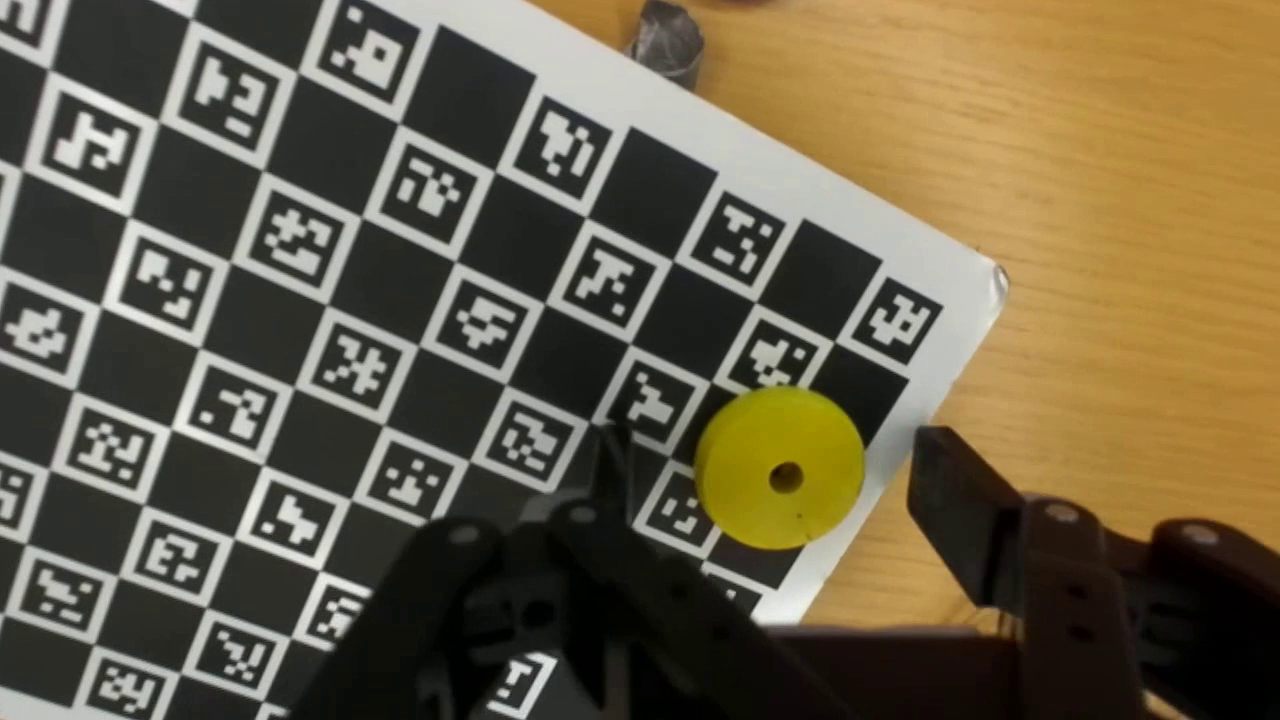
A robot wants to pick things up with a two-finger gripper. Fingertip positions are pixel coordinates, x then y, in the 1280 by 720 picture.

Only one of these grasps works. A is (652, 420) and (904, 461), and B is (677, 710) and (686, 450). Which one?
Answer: A

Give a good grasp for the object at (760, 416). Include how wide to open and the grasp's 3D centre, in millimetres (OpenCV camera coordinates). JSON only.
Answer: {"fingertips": [[658, 522], [894, 399]], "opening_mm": 60, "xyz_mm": [30, 22, 167]}

